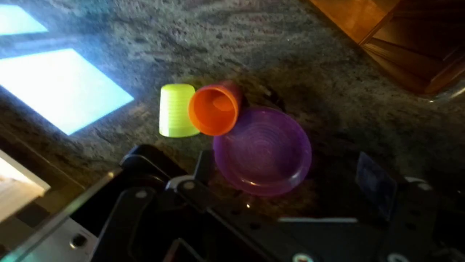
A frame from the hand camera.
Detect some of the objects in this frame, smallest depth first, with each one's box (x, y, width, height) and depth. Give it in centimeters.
yellow cup: [159, 84, 40, 54], 47.3 cm
orange cup: [188, 80, 54, 56], 47.7 cm
purple plate: [213, 107, 99, 89], 51.5 cm

